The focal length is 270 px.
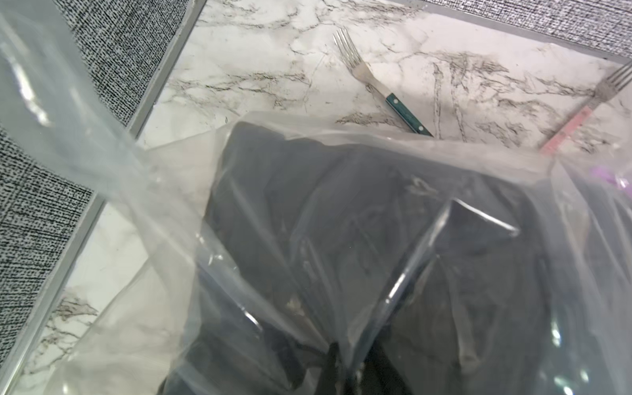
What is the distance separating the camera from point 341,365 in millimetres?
87

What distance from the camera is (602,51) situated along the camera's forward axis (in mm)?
359

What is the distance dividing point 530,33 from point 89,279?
0.629 m

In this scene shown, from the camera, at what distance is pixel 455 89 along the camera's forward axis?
1.101 ft

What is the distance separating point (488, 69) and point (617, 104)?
0.185 meters

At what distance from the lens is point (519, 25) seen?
38.0 cm

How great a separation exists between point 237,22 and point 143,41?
128 millimetres

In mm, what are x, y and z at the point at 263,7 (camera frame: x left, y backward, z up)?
(68, -377, 242)

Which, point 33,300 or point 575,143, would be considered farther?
point 575,143

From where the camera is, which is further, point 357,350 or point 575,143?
point 575,143

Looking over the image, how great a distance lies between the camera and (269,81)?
1.131ft

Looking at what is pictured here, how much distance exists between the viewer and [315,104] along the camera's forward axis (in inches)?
13.13

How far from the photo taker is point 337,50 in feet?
1.165

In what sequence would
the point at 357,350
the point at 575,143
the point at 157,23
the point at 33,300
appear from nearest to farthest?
the point at 357,350 < the point at 33,300 < the point at 575,143 < the point at 157,23

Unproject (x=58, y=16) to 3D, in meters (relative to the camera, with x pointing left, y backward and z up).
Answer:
(0.249, -0.293, 0.166)

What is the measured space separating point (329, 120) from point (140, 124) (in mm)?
226

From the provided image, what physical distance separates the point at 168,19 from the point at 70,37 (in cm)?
14.4

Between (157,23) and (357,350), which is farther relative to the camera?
(157,23)

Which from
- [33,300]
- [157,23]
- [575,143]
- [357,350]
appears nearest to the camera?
[357,350]

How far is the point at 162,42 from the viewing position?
415mm

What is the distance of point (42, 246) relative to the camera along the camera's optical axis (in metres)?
0.322

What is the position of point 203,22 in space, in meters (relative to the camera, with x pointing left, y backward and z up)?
(0.144, -0.372, 0.215)

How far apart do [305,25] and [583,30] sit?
1.327 feet
